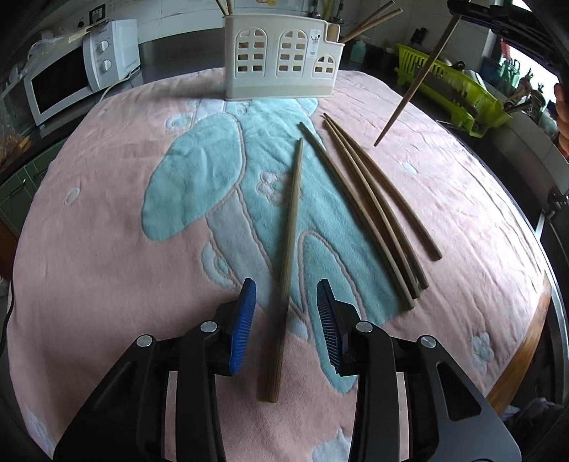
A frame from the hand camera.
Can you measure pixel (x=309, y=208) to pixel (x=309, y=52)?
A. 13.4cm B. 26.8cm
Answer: B
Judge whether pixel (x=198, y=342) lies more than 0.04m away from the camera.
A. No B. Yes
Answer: B
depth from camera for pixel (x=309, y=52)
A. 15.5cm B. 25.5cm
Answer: B
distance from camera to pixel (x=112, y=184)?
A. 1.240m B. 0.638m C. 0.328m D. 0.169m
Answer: D
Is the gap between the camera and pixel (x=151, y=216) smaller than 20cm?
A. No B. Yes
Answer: B
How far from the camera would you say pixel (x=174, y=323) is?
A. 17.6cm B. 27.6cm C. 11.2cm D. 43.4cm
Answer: C
